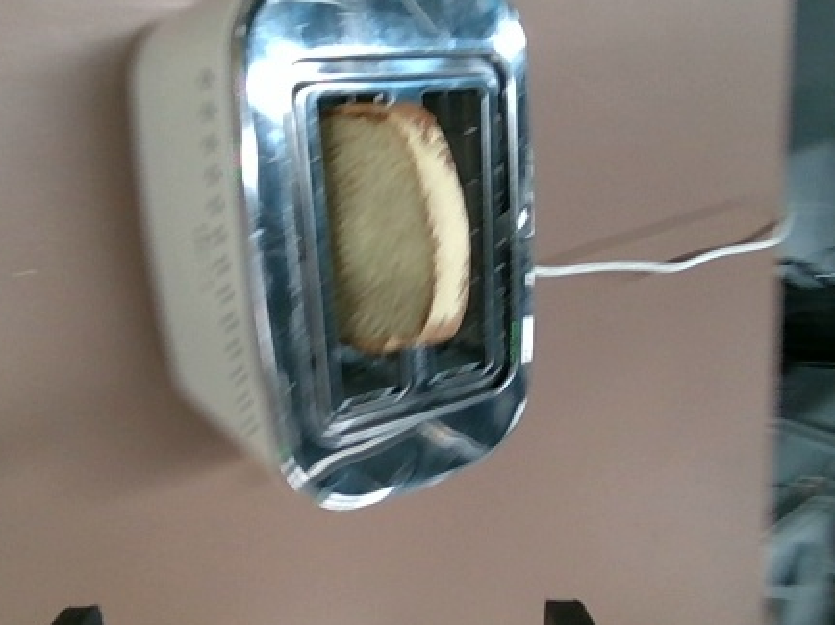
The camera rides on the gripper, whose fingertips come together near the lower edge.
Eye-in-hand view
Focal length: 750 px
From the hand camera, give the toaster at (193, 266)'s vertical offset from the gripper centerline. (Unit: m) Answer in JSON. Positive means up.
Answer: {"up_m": 0.074}
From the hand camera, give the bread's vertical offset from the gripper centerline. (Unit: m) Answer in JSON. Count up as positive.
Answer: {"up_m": 0.092}
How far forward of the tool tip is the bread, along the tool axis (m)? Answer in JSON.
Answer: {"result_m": 0.153}
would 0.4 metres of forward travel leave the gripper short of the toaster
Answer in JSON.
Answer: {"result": false}
